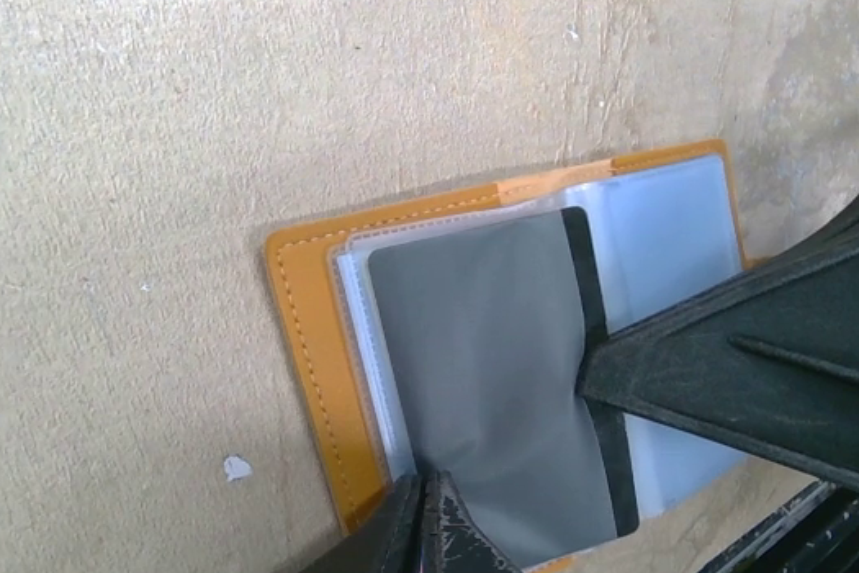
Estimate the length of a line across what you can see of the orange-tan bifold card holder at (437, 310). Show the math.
Physical size ~ 10.2 cm
Edge pixels: (492, 184), (568, 553)
Size in the image = sqrt((568 - 492)**2 + (553 - 184)**2) = 377 px
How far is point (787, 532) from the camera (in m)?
0.26
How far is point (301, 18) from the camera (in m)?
0.13
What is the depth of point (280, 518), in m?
0.14
